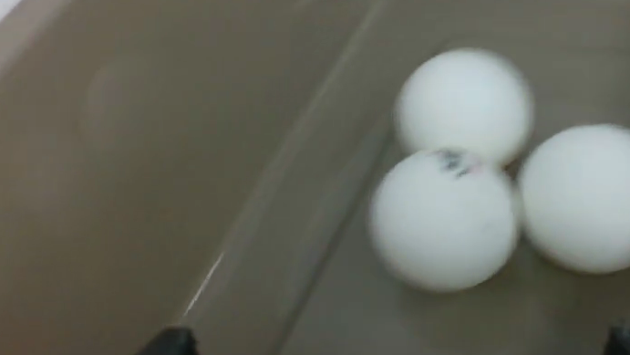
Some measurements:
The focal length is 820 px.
Prompt: Which is nearer to us in this shot, point x=126, y=227 or point x=5, y=207? Tell me briefly.
Response: Point x=5, y=207 is nearer.

Prompt: Between point x=475, y=267 and point x=483, y=59, how much farther out is the latter? I need it in m. Tell me briefly.
Response: My estimate is 0.038 meters.

Prompt: Tell me if point x=403, y=256 is nearer to the camera than 0.5 meters.
Response: yes

